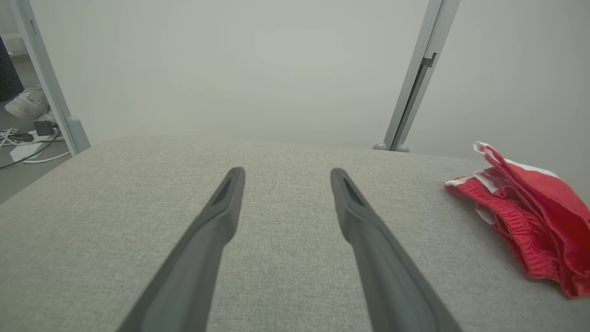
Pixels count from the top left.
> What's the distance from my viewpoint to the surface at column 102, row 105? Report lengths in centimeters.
About 67.1 centimeters.
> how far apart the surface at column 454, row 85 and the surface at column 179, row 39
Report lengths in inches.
It comes to 28.7 inches.
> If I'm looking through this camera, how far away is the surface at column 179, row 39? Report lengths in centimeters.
It's about 56.2 centimeters away.
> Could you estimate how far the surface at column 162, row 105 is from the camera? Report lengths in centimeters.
It's 66.0 centimeters away.
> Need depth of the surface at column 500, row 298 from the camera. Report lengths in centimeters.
Roughly 17.3 centimeters from the viewpoint.
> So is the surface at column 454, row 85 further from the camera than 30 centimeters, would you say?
Yes
